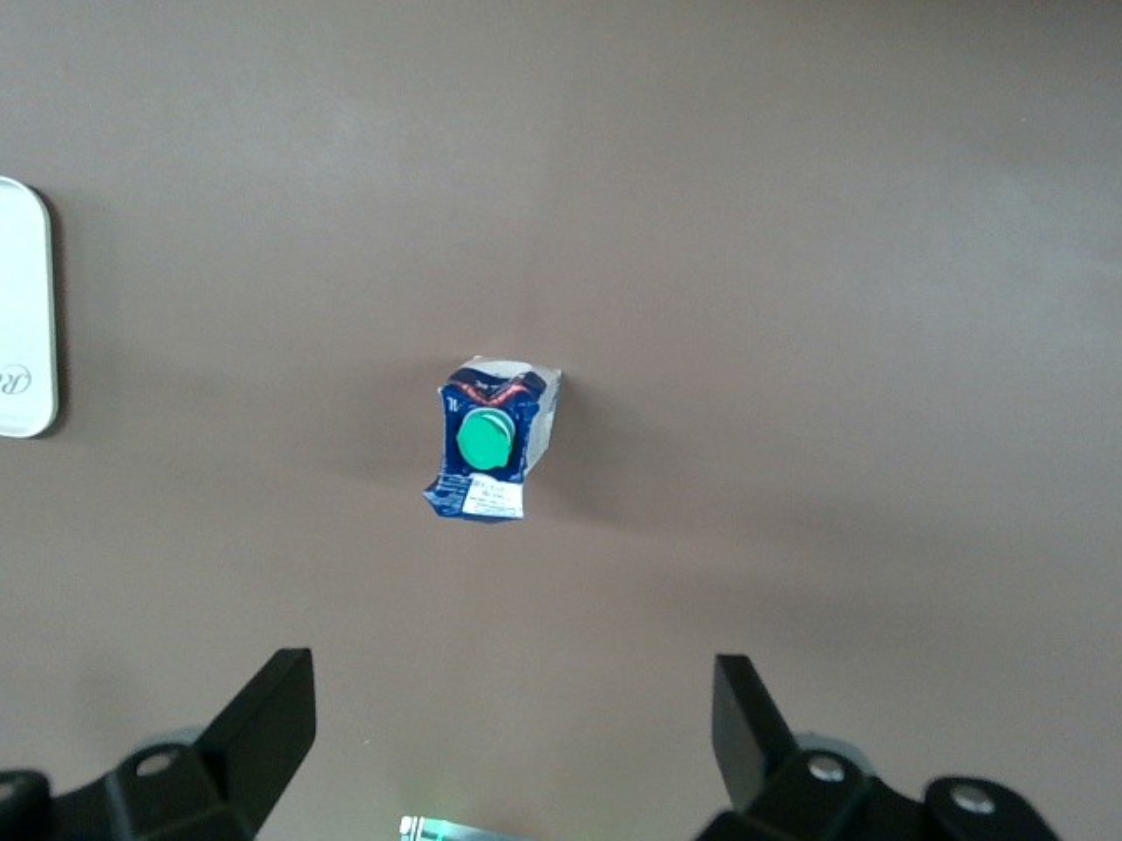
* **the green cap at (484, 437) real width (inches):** 1.3
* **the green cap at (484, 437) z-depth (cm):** 38.4
